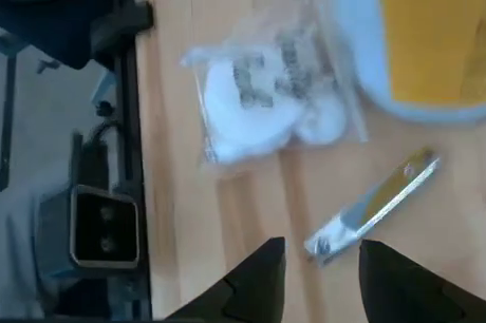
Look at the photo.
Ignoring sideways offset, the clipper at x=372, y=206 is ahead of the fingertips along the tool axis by 65 mm.
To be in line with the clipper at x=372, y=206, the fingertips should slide 31 mm to the right.
